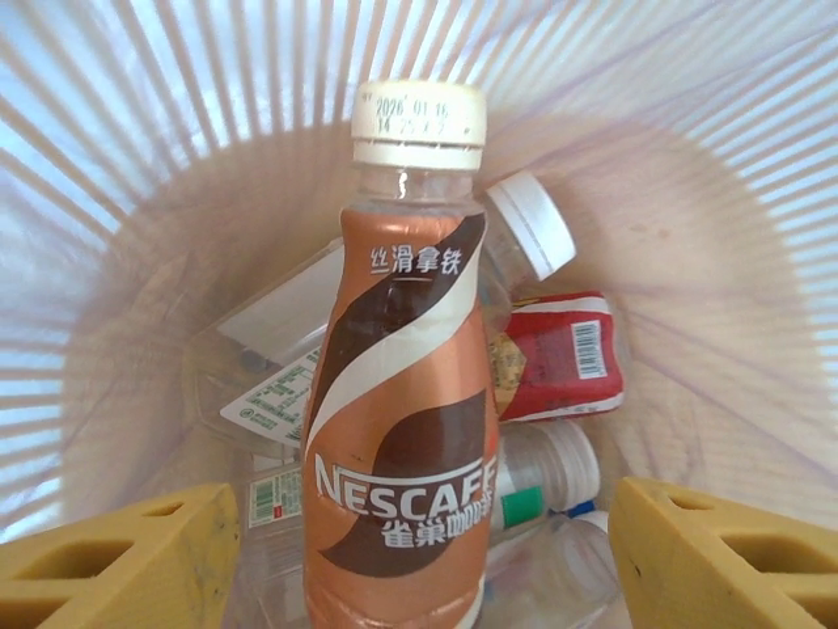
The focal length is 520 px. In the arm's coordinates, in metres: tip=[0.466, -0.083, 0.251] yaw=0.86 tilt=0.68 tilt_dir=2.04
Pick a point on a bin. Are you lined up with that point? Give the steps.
Bin: at (132, 197)
Where the gripper would land if it went straight down: (384, 482)
Error right in the picture ≈ -0.059 m
Error up in the picture ≈ 0.068 m
Picture right, in the arm's axes = (cos(yaw), sin(yaw)) = (cos(0.86), sin(0.86)) = (0.652, 0.758)
Picture up, in the arm's axes = (-sin(yaw), cos(yaw)) = (-0.758, 0.652)
Move = error right · picture right + error up · picture up = -0.059 · (0.652, 0.758) + 0.068 · (-0.758, 0.652) = (-0.090, 0.000) m
Goal = tip + move = (0.466, -0.083) + (-0.090, 0.000) = (0.376, -0.083) m
Length of the move = √((-0.090)² + 0.000²) = 0.090 m
Lined up (within 0.02 m)? 0.090 ≥ 0.02, so no
